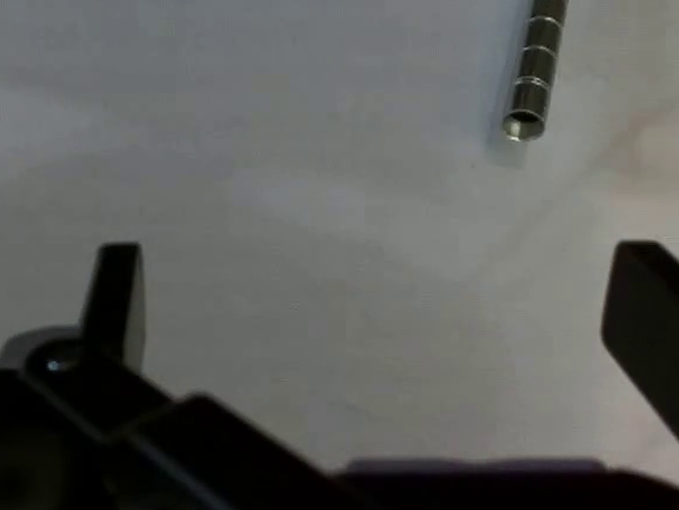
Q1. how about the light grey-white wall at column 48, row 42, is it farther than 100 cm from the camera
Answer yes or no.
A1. No

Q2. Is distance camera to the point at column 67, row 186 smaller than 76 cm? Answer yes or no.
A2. Yes

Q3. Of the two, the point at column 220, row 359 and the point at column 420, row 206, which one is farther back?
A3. point at column 420, row 206

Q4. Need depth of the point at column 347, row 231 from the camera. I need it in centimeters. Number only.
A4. 43.1

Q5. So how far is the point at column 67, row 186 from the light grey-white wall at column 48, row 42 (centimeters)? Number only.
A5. 9.9

